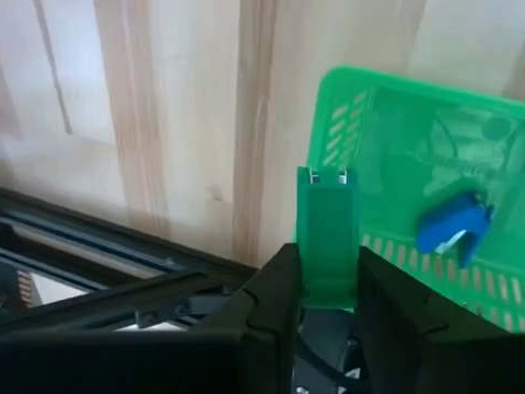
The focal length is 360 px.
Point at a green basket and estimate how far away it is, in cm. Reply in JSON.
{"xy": [434, 141], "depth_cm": 17.4}
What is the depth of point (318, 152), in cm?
13.6
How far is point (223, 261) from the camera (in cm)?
25.8
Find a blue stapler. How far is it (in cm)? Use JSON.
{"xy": [456, 223], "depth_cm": 17.9}
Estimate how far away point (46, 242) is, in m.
0.288
